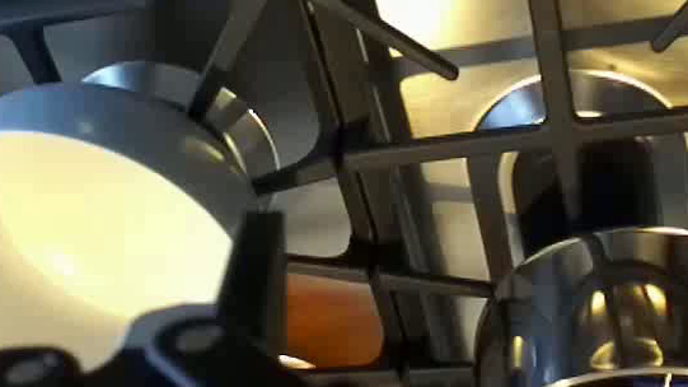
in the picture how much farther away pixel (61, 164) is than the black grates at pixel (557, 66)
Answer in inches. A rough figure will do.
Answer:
3
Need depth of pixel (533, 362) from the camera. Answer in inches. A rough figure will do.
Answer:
16
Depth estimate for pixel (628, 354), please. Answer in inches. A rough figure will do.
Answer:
15
